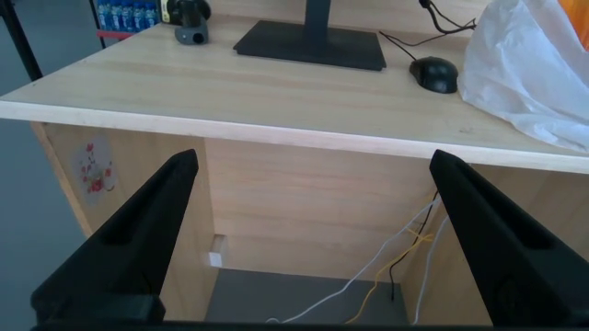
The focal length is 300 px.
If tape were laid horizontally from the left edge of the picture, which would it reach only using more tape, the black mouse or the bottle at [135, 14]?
the black mouse
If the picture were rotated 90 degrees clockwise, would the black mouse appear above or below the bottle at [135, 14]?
below
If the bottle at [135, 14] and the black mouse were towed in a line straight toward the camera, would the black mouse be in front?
yes
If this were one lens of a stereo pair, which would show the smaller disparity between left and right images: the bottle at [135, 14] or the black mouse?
the bottle
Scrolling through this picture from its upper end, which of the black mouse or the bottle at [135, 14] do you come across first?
the bottle
